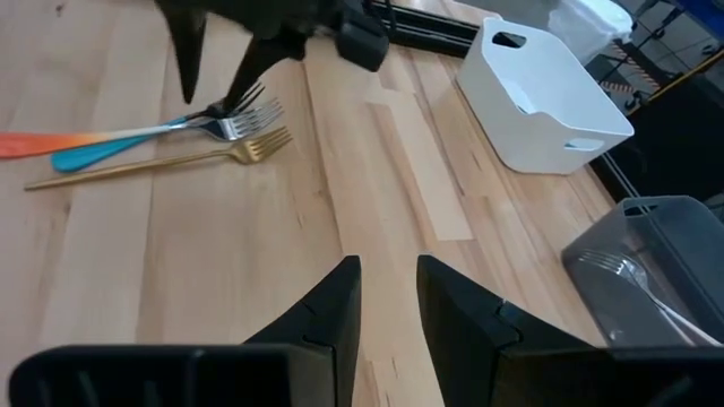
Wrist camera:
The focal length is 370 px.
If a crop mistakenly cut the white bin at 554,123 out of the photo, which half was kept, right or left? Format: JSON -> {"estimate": "left"}
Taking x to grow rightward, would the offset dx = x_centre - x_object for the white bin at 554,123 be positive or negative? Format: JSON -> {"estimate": "negative"}
